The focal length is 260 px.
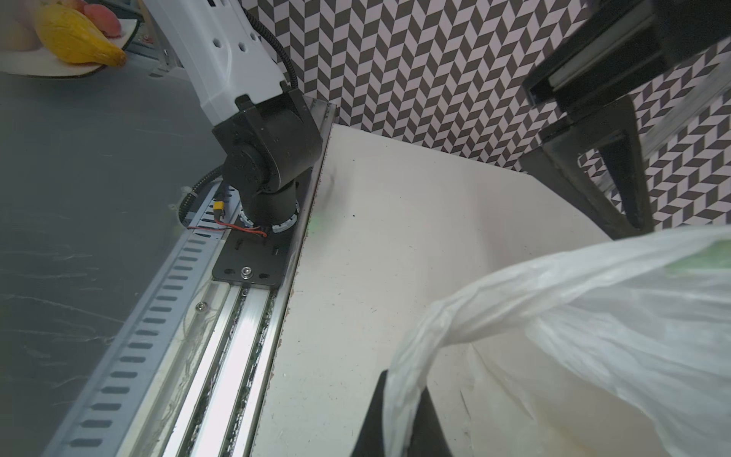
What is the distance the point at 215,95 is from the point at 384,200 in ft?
0.903

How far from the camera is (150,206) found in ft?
0.994

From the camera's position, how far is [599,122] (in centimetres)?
13.0

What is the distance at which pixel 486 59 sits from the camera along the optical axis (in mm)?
496

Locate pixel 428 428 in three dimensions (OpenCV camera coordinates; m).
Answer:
(0.013, 0.046, 0.064)

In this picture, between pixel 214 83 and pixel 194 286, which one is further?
pixel 194 286

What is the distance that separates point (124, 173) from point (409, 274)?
383 mm

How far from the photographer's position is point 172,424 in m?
0.205

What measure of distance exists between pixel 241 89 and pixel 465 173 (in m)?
0.452

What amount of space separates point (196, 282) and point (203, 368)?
83 millimetres

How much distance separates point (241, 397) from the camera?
0.757 ft

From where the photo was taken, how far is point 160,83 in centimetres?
43.5

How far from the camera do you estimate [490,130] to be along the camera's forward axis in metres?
0.605

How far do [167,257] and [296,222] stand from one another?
0.142 metres

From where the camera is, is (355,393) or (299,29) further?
(299,29)

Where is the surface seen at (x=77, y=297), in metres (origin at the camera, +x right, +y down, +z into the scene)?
(-0.274, 0.058, 0.234)

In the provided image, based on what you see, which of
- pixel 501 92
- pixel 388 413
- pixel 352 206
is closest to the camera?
pixel 388 413

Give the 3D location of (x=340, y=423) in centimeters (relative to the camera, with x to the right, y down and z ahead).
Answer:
(-3.4, 16.8, 23.6)

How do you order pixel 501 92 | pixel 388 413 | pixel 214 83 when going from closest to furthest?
1. pixel 388 413
2. pixel 214 83
3. pixel 501 92

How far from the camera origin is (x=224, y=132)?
0.209 meters

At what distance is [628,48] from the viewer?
105 millimetres

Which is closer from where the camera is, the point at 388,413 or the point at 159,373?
the point at 388,413
